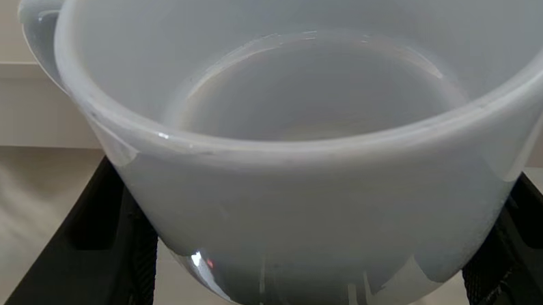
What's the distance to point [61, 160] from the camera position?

About 26.2in

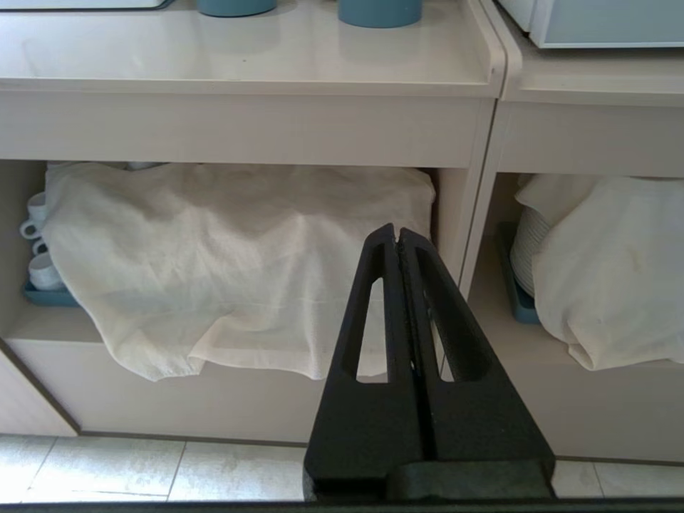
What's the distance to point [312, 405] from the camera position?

About 37.7in

